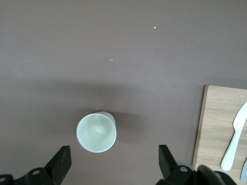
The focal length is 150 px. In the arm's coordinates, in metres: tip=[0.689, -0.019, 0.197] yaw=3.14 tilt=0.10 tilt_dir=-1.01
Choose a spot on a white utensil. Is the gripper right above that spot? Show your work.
White utensil: at (234, 139)
Spot straight below the gripper: (123, 114)
Error right in the image ≈ 0.251 m
Error up in the image ≈ -0.057 m
Image right, in the arm's axes = (cos(yaw), sin(yaw)) = (cos(3.14), sin(3.14)) = (-1.000, 0.002)
Image up, in the arm's axes = (-sin(yaw), cos(yaw)) = (-0.002, -1.000)
Move = error right · image right + error up · image up = 0.251 · (-1.000, 0.002) + (-0.057) · (-0.002, -1.000) = (-0.251, 0.058) m
New position = tip + move = (0.689, -0.019) + (-0.251, 0.058) = (0.438, 0.039) m
Distance to move = √((-0.251)² + 0.058²) = 0.258 m
Lined up (within 0.02 m)? 0.258 ≥ 0.02, so no
